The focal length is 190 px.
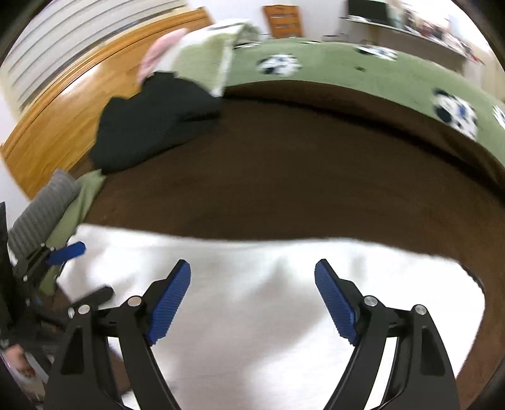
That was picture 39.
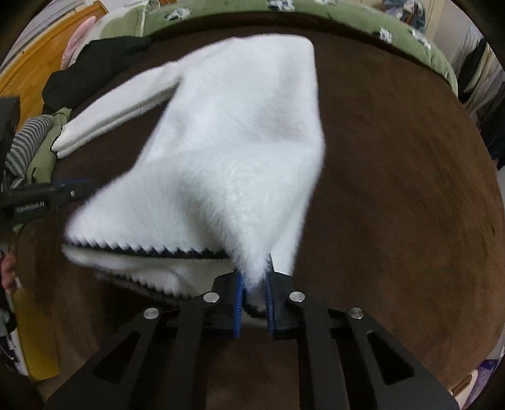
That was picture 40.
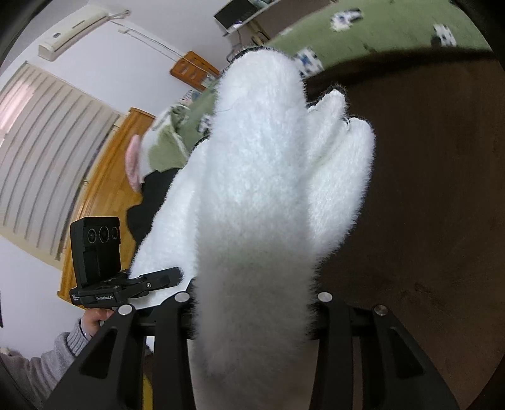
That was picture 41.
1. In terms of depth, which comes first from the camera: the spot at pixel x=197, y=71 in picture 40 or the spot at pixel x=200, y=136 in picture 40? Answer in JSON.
{"estimate": "spot at pixel x=200, y=136 in picture 40"}
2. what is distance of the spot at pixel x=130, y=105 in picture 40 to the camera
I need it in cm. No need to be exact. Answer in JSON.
{"estimate_cm": 28}
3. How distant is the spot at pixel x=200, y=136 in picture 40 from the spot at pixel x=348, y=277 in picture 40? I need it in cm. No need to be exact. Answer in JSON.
{"estimate_cm": 23}
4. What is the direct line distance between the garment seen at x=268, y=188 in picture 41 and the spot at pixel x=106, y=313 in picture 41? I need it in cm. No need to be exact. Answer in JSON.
{"estimate_cm": 18}
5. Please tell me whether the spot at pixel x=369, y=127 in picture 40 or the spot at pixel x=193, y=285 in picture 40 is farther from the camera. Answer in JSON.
{"estimate": "spot at pixel x=369, y=127 in picture 40"}
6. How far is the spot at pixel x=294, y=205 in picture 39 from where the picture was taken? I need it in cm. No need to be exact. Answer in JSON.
{"estimate_cm": 24}
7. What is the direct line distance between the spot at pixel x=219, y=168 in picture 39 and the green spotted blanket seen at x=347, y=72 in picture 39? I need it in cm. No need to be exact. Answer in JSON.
{"estimate_cm": 31}
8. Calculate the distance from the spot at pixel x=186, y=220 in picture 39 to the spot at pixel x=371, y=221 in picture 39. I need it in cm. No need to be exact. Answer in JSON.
{"estimate_cm": 25}
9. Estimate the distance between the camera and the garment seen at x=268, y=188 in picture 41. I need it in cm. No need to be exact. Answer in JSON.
{"estimate_cm": 8}
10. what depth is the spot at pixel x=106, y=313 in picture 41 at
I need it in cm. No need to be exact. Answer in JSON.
{"estimate_cm": 12}
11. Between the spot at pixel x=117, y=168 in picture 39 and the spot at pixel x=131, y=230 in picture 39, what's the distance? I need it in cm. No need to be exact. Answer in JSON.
{"estimate_cm": 29}
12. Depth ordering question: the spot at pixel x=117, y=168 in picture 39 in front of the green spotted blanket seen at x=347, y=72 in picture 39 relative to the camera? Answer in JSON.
{"estimate": false}
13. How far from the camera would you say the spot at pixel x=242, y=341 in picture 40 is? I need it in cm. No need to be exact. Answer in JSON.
{"estimate_cm": 16}
